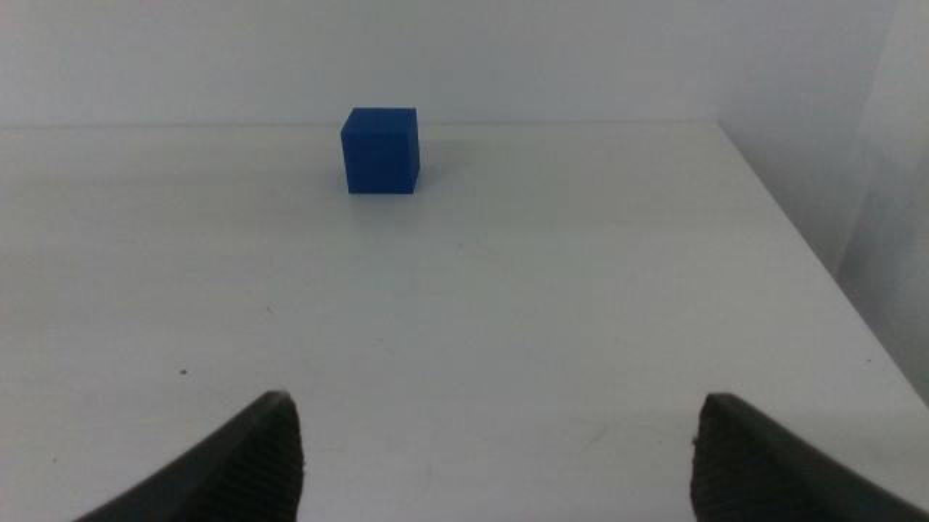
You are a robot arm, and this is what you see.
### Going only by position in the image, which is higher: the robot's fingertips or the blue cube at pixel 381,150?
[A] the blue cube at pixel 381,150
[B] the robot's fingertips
A

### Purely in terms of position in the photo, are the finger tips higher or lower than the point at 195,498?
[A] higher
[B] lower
A

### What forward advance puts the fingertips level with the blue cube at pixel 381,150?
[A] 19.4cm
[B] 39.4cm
B

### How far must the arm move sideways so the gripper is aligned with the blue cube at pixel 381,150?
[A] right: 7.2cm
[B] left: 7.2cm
B

